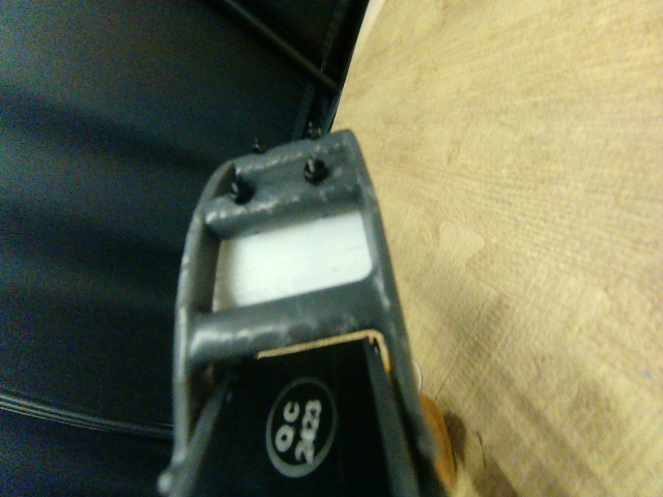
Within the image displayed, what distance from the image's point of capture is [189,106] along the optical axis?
1.639 feet

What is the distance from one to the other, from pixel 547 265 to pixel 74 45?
2.085 feet

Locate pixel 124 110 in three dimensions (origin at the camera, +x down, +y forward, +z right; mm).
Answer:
(-180, 477, -312)

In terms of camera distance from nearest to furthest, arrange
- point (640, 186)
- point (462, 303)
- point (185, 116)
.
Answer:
point (640, 186), point (462, 303), point (185, 116)

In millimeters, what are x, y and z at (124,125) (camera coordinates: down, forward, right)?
(-157, 481, -315)

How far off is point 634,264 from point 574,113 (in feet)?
0.237

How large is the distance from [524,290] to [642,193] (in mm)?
58

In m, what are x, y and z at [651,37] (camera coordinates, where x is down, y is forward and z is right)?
(-0.073, 0.111, 0.129)

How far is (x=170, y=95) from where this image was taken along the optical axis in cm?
49.0

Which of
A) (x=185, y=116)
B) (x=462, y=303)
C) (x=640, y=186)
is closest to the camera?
(x=640, y=186)

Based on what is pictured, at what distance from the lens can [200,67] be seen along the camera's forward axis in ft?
1.616

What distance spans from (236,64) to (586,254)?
536 millimetres

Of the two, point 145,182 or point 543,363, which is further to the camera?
point 145,182

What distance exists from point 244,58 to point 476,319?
521 mm

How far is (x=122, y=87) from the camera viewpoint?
0.470 metres

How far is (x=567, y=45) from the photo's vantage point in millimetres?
146

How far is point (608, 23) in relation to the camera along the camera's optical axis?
0.420 ft

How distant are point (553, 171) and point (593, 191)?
2.1cm

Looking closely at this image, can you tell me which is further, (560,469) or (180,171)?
(180,171)

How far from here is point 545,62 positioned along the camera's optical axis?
0.511 feet

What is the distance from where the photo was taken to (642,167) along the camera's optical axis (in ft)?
0.353

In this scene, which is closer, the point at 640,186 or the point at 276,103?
the point at 640,186

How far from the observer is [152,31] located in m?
0.465
